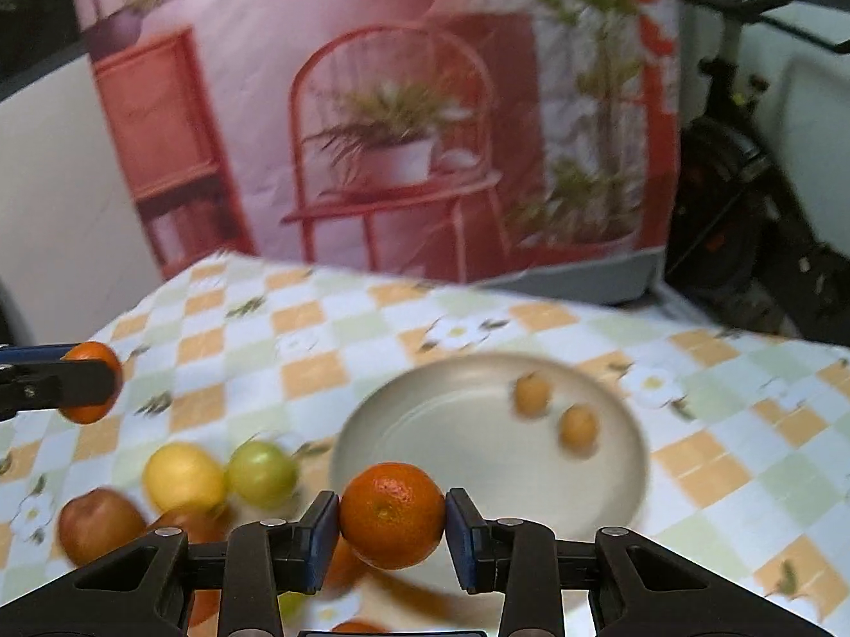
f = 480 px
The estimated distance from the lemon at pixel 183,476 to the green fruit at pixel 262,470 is 2.0 inches.
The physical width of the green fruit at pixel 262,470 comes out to 1.8 inches.
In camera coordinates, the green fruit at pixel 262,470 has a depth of 11.1 inches.
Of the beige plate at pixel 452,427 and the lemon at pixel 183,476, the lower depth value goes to the lemon.
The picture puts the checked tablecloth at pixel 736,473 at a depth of 10.1 inches.
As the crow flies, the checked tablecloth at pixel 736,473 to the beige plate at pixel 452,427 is 8.0 inches.
